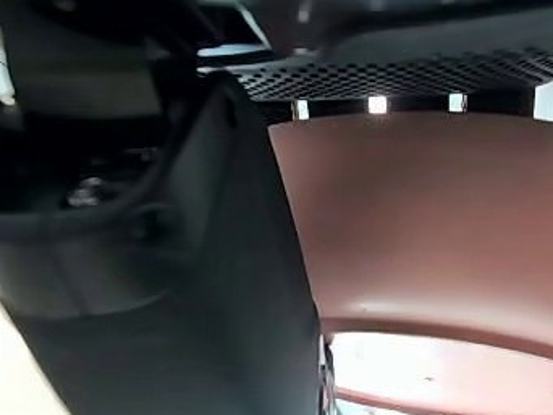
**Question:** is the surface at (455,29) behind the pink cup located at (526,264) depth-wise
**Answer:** No.

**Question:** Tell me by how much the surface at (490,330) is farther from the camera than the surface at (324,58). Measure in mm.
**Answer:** Roughly 21 mm.

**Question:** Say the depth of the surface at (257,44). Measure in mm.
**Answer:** Roughly 66 mm.

